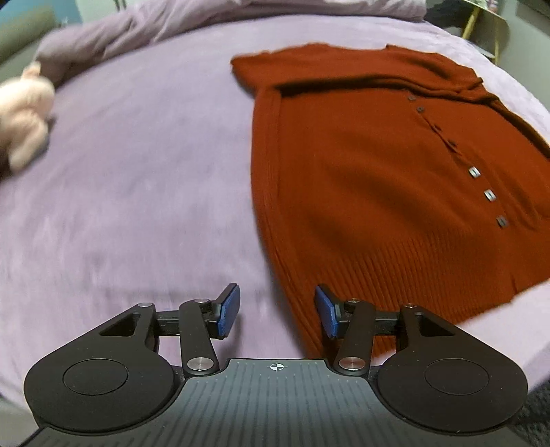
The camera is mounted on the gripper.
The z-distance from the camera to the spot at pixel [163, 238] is 200 millimeters.
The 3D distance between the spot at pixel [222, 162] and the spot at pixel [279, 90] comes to 134 millimeters.
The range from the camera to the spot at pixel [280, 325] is 158 millimeters.
